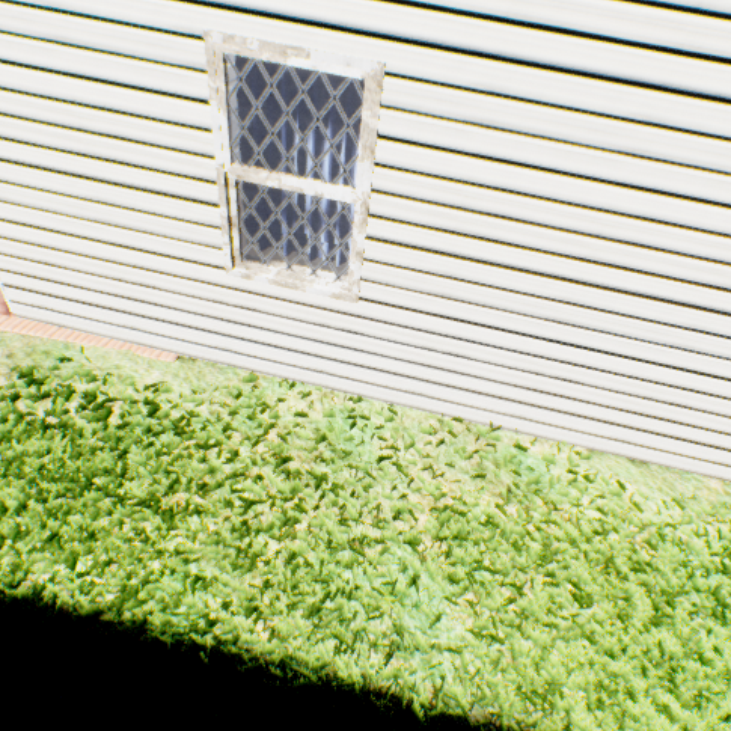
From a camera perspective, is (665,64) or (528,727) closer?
(665,64)

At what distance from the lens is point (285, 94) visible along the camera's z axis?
3063 millimetres

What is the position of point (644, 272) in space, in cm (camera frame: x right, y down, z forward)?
(178, -60, 296)

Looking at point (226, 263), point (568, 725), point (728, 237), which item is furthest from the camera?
point (226, 263)

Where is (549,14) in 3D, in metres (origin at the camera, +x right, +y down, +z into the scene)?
(0.91, -1.73, 2.24)

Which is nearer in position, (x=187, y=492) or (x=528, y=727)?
(x=528, y=727)

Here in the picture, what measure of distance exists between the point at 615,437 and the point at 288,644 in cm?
290

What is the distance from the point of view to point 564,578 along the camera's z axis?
3.13 m

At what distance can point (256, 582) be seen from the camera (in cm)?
290

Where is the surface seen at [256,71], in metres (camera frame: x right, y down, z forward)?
(-0.69, -1.88, 3.03)

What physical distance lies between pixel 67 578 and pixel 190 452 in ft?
3.29

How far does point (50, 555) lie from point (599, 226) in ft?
12.1

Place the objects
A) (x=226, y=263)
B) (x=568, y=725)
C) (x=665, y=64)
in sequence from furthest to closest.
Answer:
(x=226, y=263) > (x=568, y=725) > (x=665, y=64)

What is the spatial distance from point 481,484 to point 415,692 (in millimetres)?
1491

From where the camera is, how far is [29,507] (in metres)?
3.12

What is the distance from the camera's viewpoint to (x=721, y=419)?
3.55 metres

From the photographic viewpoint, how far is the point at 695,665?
2.79 meters

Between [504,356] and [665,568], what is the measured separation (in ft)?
5.86

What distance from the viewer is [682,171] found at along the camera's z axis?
2.54 meters

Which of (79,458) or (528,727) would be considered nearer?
(528,727)

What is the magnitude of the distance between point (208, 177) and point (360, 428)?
216 cm

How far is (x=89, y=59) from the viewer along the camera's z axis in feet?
9.54

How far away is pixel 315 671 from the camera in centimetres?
250
